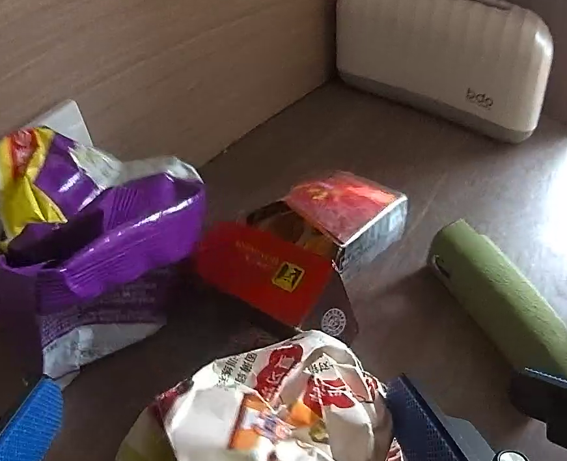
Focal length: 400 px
est. distance the surface at x=148, y=131 to the surface at x=295, y=375: 0.157 m
real distance the surface at x=370, y=21 to the surface at x=258, y=197: 0.168 m
depth reading for the surface at x=258, y=197: 0.225 m
the surface at x=148, y=131 distance to camera: 0.201 m
spatial distance the surface at x=251, y=378 to the surface at x=372, y=236: 0.083 m
the surface at x=469, y=5 distance from viewpoint: 0.232 m
